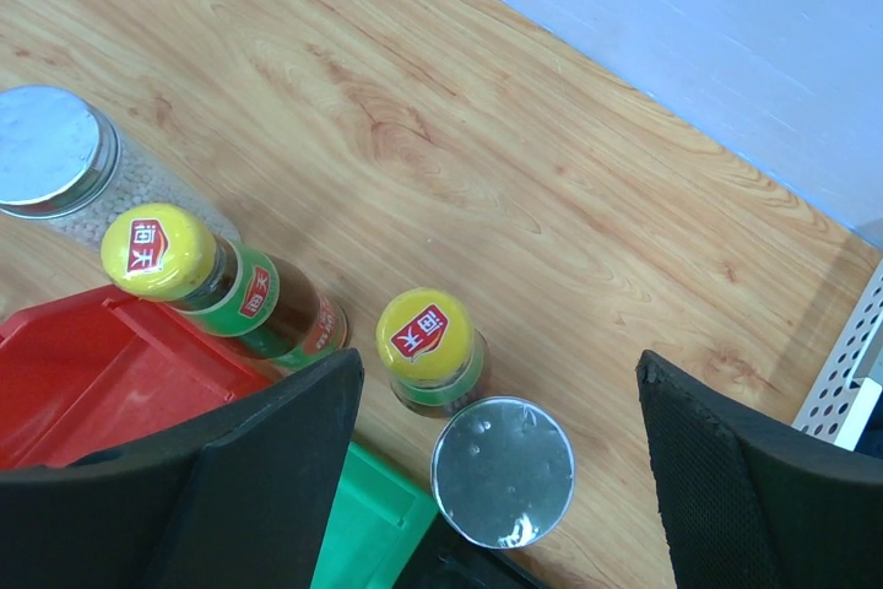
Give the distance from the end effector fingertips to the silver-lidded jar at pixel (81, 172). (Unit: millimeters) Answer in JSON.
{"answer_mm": 205}
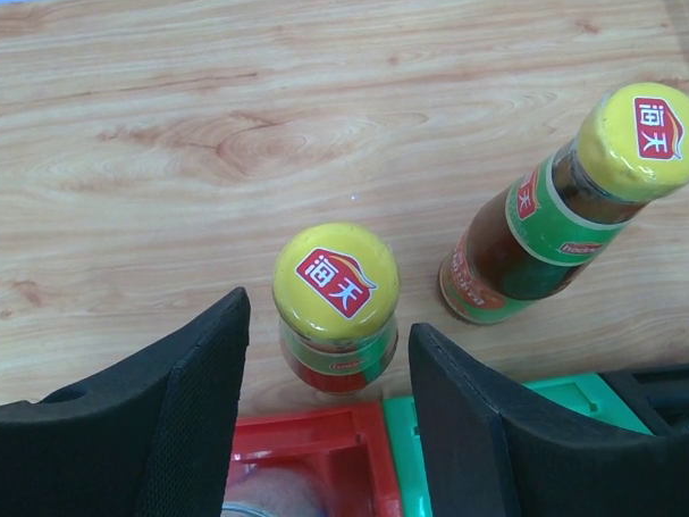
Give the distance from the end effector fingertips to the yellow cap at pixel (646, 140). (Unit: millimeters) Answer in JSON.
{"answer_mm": 103}
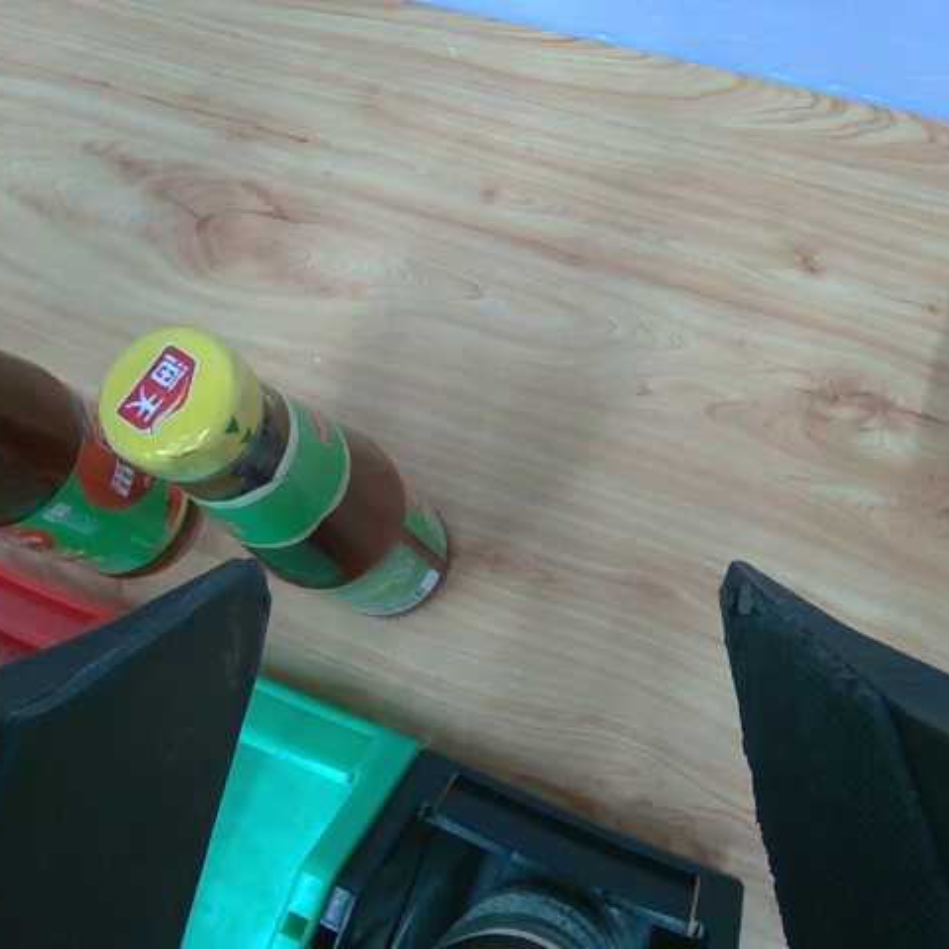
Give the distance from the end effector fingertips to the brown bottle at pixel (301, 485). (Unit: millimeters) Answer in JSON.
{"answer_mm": 84}
